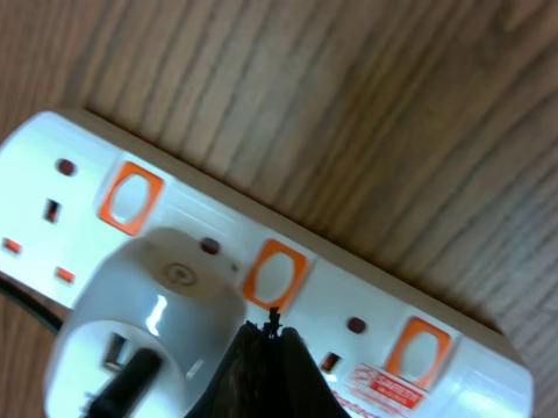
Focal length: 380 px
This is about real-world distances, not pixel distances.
**Question:** Next, the distance between the spot at pixel (171, 67) and the spot at pixel (410, 120). Tell me briefly.
**Answer:** ~86 millimetres

**Question:** From the camera, how far is the spot at pixel (206, 45)? Answer in a sentence.
**Answer:** It's roughly 131 millimetres from the lens.

**Question:** What is the distance between the camera and the spot at pixel (410, 120)? Tell me briefly.
**Answer:** Close to 128 millimetres.

**Question:** Say the depth of the spot at pixel (514, 280). Answer in a sentence.
**Answer:** The depth is 139 millimetres.

**Question:** What's the distance from my viewpoint to the spot at pixel (171, 67)? Tell me briefly.
**Answer:** Approximately 135 millimetres.

**Question:** Depth to the spot at pixel (398, 394), please. Answer in a sentence.
**Answer:** I'd say 130 millimetres.

**Question:** So is the spot at pixel (219, 235) further from the camera than 200 millimetres, would you say? True or false?
**Answer:** False

